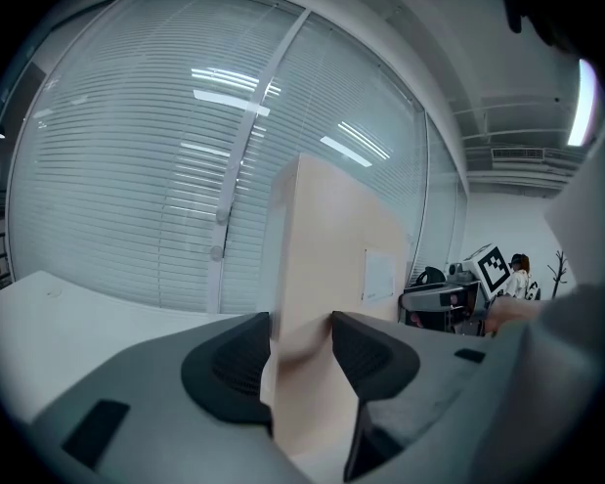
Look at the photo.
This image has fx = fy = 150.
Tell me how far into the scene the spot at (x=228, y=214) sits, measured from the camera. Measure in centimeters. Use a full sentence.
The spot at (x=228, y=214) appears at a camera distance of 35.2 centimeters.
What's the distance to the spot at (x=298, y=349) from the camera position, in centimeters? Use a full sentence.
The spot at (x=298, y=349) sits 9.7 centimeters from the camera.
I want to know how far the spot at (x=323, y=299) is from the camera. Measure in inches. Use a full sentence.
Looking through the camera, the spot at (x=323, y=299) is about 4.1 inches away.
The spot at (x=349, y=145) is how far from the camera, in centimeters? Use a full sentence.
The depth of the spot at (x=349, y=145) is 50.4 centimeters.
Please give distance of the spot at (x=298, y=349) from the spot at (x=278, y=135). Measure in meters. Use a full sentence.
The segment joining the spot at (x=298, y=349) and the spot at (x=278, y=135) has a length of 0.507 meters.
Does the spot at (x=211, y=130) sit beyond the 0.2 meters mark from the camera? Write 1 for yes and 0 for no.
1
